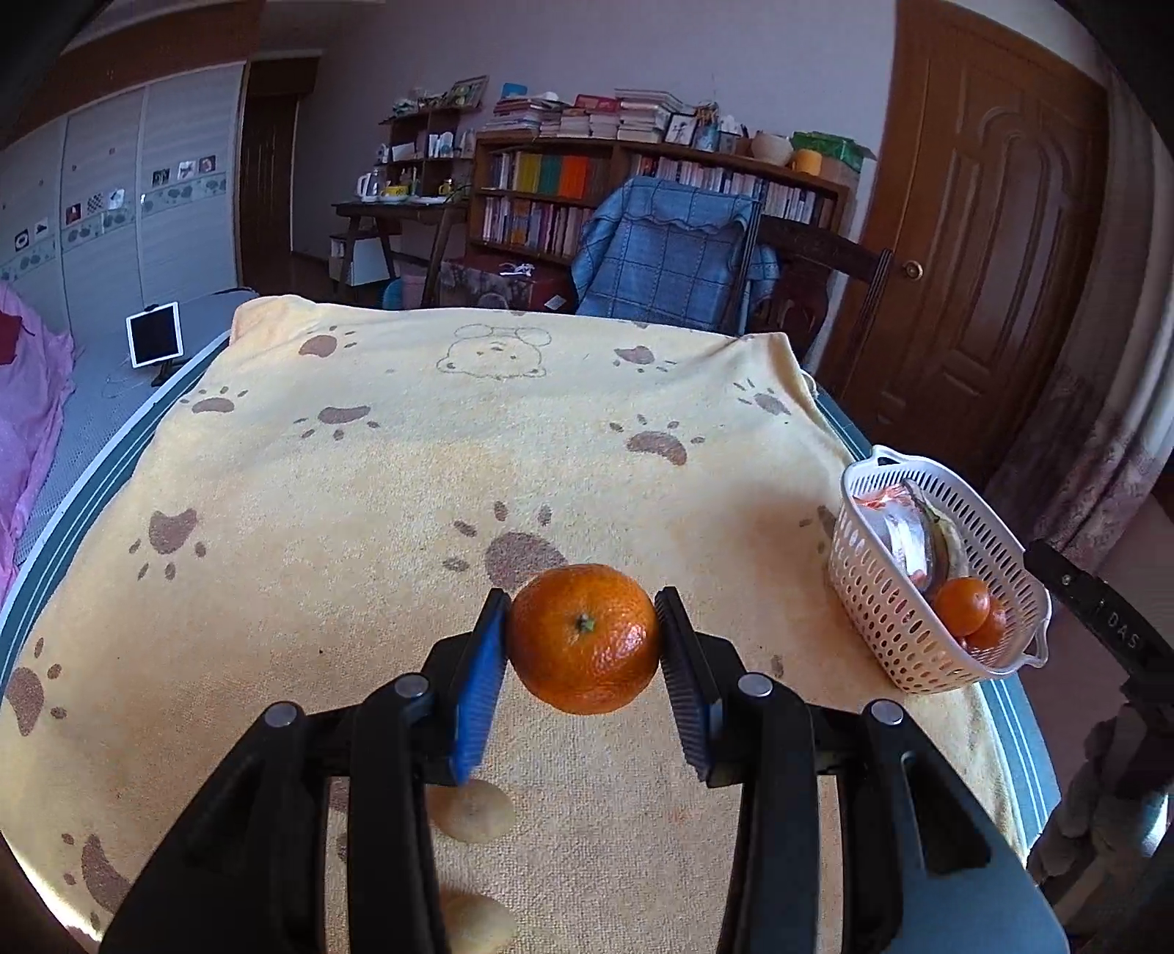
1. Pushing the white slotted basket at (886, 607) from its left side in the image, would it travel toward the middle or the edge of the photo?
The edge.
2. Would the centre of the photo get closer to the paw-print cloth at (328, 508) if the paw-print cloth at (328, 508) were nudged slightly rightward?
Yes.
